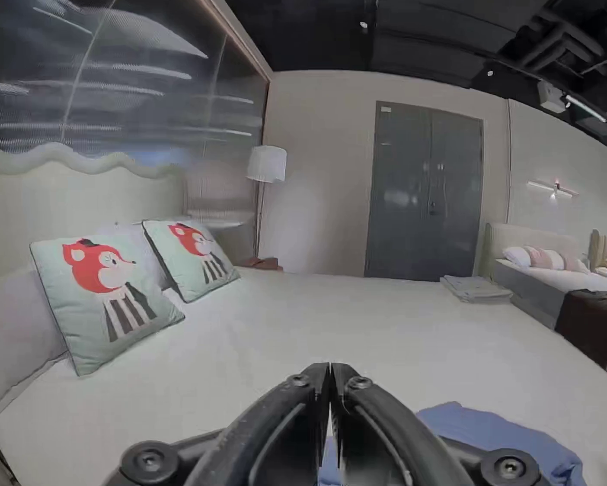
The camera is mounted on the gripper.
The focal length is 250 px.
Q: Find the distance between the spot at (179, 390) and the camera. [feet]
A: 1.4ft
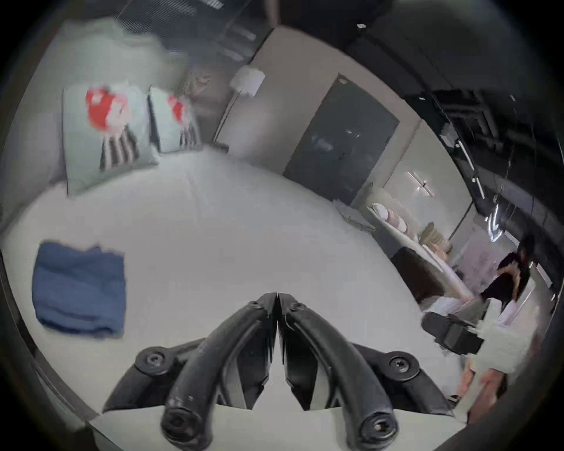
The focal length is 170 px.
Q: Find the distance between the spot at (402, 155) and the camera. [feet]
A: 8.4ft
